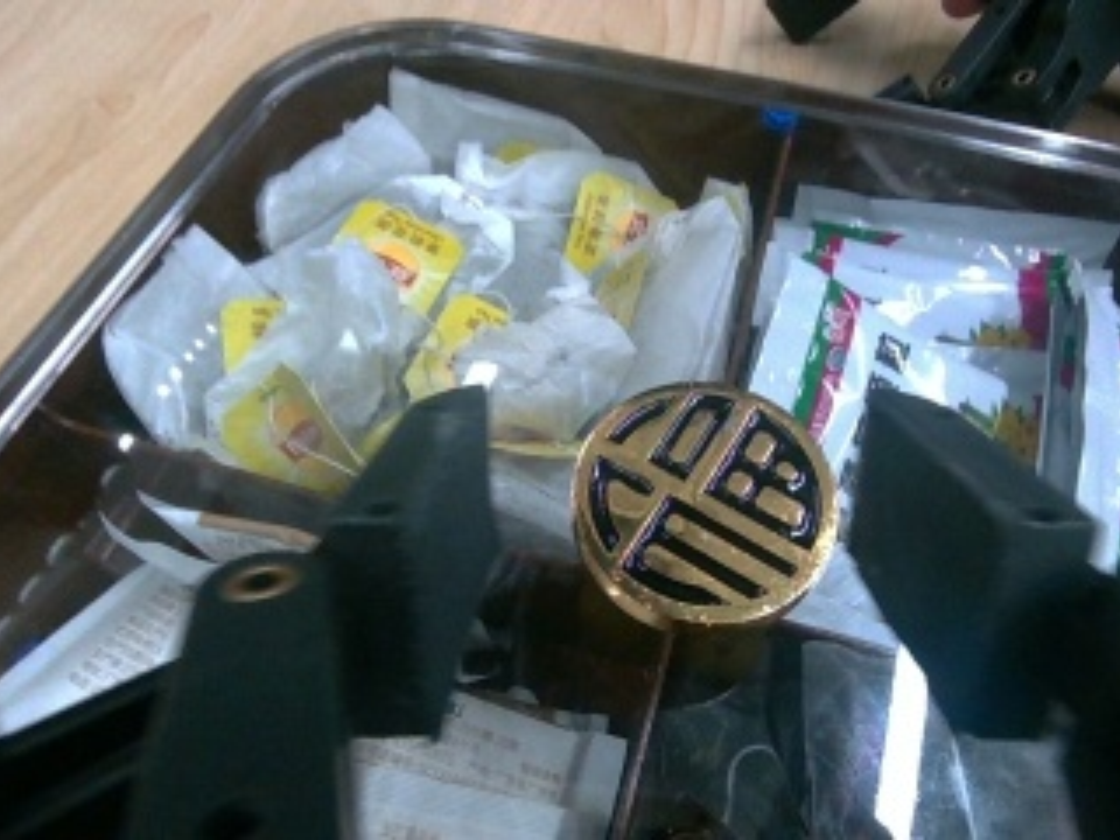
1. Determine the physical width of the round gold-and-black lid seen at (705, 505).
0.032 m or so.
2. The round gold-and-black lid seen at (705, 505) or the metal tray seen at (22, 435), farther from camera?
That's the metal tray.
